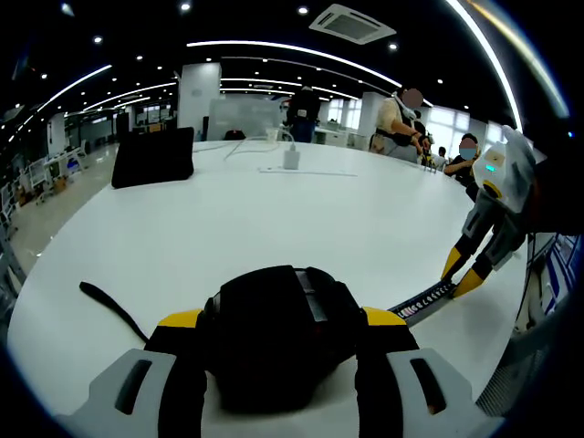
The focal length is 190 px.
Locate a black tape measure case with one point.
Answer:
[281,333]

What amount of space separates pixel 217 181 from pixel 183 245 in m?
0.23

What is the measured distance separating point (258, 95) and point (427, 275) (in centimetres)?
660.8

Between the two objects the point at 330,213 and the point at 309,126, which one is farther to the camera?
the point at 309,126

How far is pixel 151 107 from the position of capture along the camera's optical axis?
12.530 feet

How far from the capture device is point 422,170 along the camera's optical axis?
1052mm

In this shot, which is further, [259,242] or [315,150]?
[315,150]

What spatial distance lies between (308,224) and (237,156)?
456 millimetres

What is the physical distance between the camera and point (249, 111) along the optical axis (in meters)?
1.03

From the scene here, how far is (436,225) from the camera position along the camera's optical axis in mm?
341

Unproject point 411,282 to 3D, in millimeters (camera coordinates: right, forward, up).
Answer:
(154, 196, -75)

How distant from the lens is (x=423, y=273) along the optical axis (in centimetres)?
21.0

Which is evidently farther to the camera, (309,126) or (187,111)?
(187,111)

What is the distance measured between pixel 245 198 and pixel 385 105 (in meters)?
1.49

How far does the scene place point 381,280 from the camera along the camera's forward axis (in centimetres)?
19.9

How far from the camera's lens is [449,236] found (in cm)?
30.3

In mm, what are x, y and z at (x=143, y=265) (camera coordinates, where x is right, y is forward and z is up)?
(-165, 173, -49)

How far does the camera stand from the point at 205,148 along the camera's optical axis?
739mm
